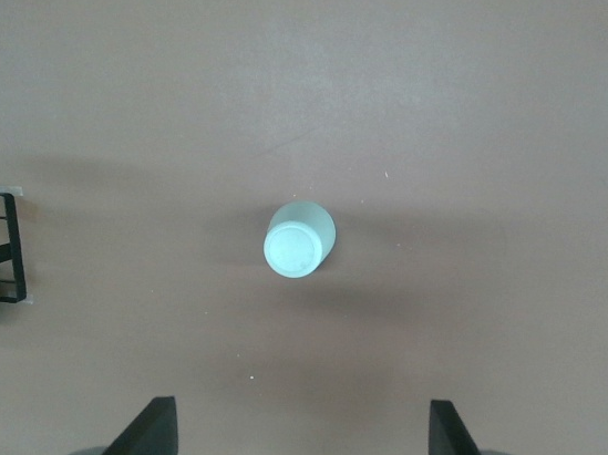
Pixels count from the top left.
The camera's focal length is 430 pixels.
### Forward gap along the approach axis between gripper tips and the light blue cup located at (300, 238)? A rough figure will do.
roughly 0.25 meters

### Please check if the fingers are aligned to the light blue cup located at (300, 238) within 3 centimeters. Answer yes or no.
no

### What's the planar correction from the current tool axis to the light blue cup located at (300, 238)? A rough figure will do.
left by 0.02 meters, then up by 0.05 meters

